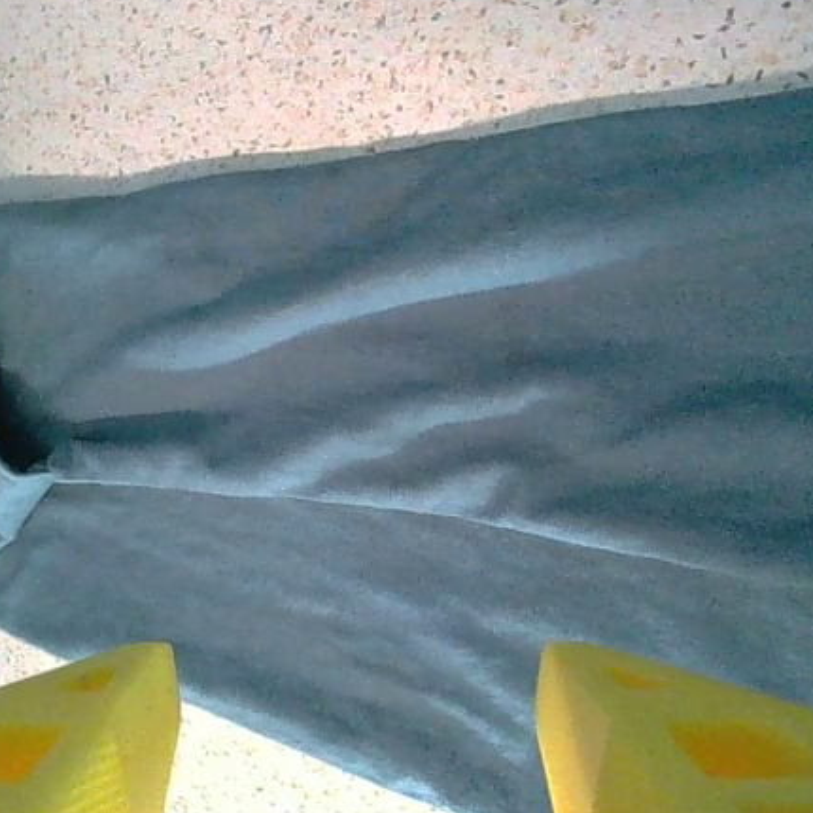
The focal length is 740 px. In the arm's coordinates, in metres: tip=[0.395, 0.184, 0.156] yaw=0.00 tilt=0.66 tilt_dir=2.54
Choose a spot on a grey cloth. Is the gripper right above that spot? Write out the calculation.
Grey cloth: pixel (362, 432)
Where the gripper would land: (623, 477)
Offset right in the picture ~ -0.088 m
Offset up in the picture ~ 0.008 m
Picture right, in the arm's axes = (cos(yaw), sin(yaw)) = (cos(0.00), sin(0.00)) = (1.000, 0.000)
Picture up, in the arm's axes = (-sin(yaw), cos(yaw)) = (0.000, 1.000)
Move = offset right * picture right + offset up * picture up = -0.088 * (1.000, 0.000) + 0.008 * (0.000, 1.000) = (-0.088, 0.008) m
Goal = tip + move = (0.395, 0.184) + (-0.088, 0.008) = (0.307, 0.192) m
Distance to move = sqrt((-0.088)**2 + 0.008**2) = 0.088 m
Lined up (within 0.02 m)? 0.088 >= 0.02, so no
